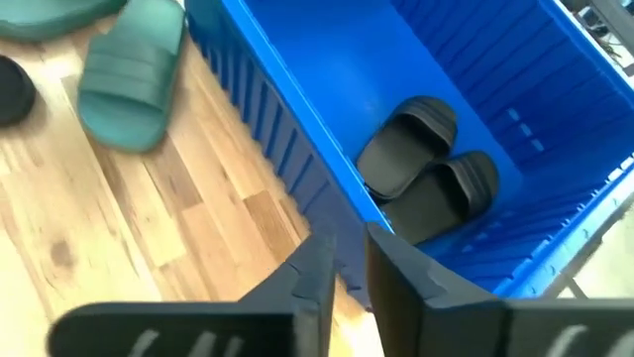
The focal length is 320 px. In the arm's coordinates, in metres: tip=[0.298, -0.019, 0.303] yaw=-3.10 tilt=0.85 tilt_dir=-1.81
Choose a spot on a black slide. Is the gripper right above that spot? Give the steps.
Black slide: at (412, 142)
Spot straight below the gripper: (249, 304)
Gap right in the image ≈ 0.223 m
Gap up in the image ≈ 0.242 m
Image right, in the arm's axes = (cos(yaw), sin(yaw)) = (cos(-3.10), sin(-3.10)) = (-0.999, -0.042)
Image up, in the arm's axes = (-sin(yaw), cos(yaw)) = (0.042, -0.999)
Move = gap right * image right + gap up * image up = 0.223 * (-0.999, -0.042) + 0.242 * (0.042, -0.999) = (-0.213, -0.251) m
New position = tip + move = (0.298, -0.019) + (-0.213, -0.251) = (0.085, -0.270) m
Distance to move = sqrt((-0.213)^2 + (-0.251)^2) = 0.329 m
Lined up (within 0.02 m)? 0.329 >= 0.02, so no
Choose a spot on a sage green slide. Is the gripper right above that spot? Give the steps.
Sage green slide: at (126, 83)
Spot straight below the gripper: (249, 304)
Gap right in the image ≈ -0.176 m
Gap up in the image ≈ 0.238 m
Image right, in the arm's axes = (cos(yaw), sin(yaw)) = (cos(-3.10), sin(-3.10)) = (-0.999, -0.042)
Image up, in the arm's axes = (-sin(yaw), cos(yaw)) = (0.042, -0.999)
Move = gap right * image right + gap up * image up = -0.176 * (-0.999, -0.042) + 0.238 * (0.042, -0.999) = (0.186, -0.230) m
New position = tip + move = (0.298, -0.019) + (0.186, -0.230) = (0.484, -0.249) m
Distance to move = sqrt(0.186^2 + (-0.230)^2) = 0.296 m
Lined up (within 0.02 m)? 0.296 >= 0.02, so no
